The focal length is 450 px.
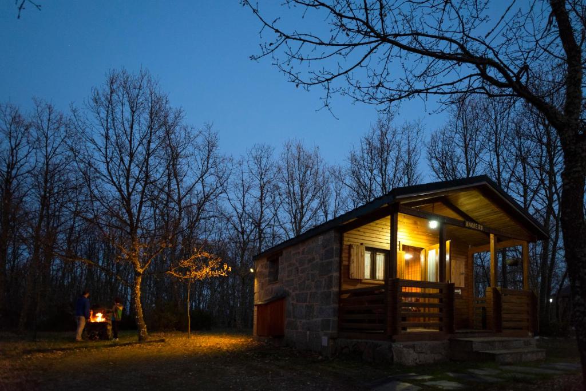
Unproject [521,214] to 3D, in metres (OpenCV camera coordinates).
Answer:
(6.25, 0.53, 12.20)

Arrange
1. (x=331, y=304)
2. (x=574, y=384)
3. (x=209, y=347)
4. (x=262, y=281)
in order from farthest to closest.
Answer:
(x=262, y=281)
(x=209, y=347)
(x=331, y=304)
(x=574, y=384)

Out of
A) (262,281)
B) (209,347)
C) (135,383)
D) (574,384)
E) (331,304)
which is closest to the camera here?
(574,384)

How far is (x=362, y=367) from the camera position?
9078 mm

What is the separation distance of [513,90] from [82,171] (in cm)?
1365

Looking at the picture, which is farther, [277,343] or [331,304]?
[277,343]

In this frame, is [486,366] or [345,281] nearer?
[486,366]

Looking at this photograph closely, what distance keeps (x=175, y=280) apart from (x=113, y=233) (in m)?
7.96

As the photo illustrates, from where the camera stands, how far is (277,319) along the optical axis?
13.9 meters

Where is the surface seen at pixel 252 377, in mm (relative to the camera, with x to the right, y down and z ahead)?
(-756, 3361, 8242)

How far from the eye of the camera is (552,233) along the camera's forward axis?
22656 mm

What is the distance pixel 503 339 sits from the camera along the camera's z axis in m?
10.6

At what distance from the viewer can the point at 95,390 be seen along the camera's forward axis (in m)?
7.11

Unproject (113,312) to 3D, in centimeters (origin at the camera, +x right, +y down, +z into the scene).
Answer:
(-608, 395, 1509)

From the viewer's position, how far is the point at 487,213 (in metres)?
12.5

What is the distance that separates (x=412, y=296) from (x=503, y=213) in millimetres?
4614

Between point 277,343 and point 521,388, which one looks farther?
point 277,343

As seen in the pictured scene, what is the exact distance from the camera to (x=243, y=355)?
11.3 meters

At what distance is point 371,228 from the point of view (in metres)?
12.5

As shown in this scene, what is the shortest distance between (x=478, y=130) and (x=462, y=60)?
1953 cm

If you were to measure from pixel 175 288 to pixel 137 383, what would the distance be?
671 inches

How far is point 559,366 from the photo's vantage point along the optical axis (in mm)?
8609

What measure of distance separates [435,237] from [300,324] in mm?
4957
